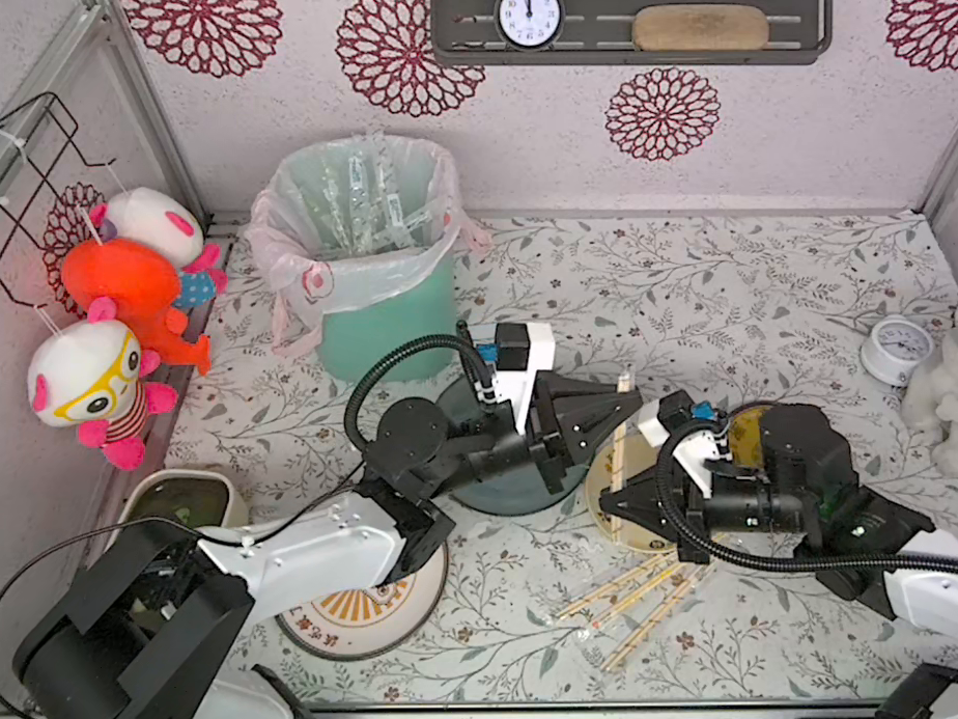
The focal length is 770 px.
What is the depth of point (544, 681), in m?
0.81
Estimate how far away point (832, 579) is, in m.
0.62
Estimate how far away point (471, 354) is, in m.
0.60
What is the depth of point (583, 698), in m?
0.80
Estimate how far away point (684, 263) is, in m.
1.18
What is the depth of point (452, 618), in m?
0.85
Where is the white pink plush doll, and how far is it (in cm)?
(201, 268), 104.7 cm
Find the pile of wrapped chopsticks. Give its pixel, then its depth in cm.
(634, 606), 85.6 cm
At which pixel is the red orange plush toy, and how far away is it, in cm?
(160, 323), 98.2 cm
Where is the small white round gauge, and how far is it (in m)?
(895, 347), 1.031 m
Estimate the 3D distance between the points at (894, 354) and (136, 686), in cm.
92.4
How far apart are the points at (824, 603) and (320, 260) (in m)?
0.67
